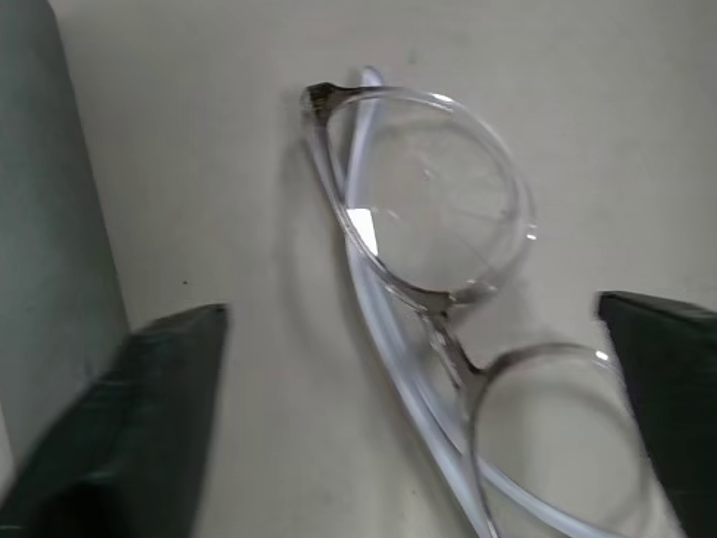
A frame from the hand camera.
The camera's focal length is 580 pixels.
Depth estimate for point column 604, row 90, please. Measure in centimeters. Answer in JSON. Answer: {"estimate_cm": 13.7}
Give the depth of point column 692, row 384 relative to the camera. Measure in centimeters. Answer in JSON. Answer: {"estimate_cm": 7.6}
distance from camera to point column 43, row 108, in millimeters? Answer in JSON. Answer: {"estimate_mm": 136}
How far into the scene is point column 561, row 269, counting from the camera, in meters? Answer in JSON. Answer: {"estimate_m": 0.131}
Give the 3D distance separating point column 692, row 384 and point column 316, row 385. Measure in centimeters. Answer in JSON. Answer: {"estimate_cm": 8.1}
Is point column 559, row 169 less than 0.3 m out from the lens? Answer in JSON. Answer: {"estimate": true}
